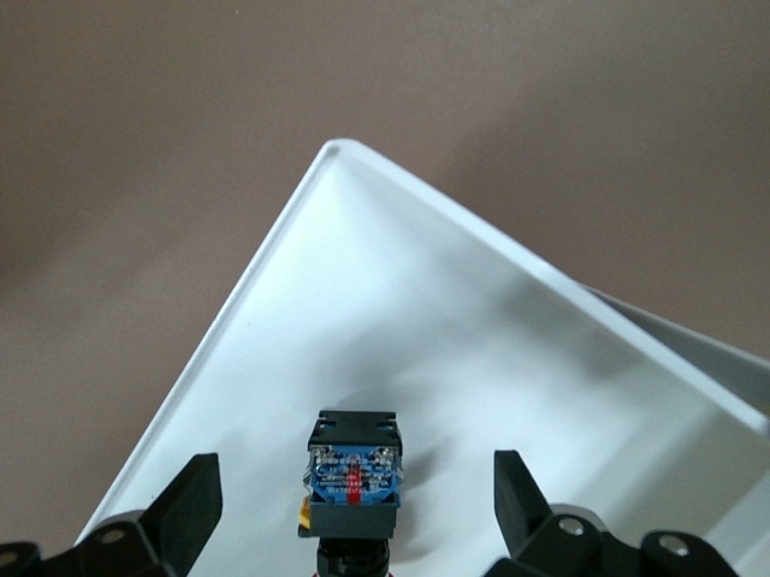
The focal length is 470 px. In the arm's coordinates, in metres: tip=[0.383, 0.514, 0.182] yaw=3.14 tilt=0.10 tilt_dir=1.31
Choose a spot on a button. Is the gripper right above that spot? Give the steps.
Button: pixel (354, 481)
Spot straight below the gripper: (359, 446)
Offset right in the image: about -0.002 m
Offset up in the image: about -0.012 m
Image right, in the arm's axes = (cos(yaw), sin(yaw)) = (cos(3.14), sin(3.14)) = (-1.000, 0.002)
Image up, in the arm's axes = (-sin(yaw), cos(yaw)) = (-0.002, -1.000)
Move = offset right * image right + offset up * image up = -0.002 * (-1.000, 0.002) + (-0.012) * (-0.002, -1.000) = (0.002, 0.012) m
Goal = tip + move = (0.383, 0.514) + (0.002, 0.012) = (0.385, 0.526) m
Distance to move = sqrt(0.002^2 + 0.012^2) = 0.012 m
Lined up (within 0.02 m)? 0.012 < 0.02, so yes
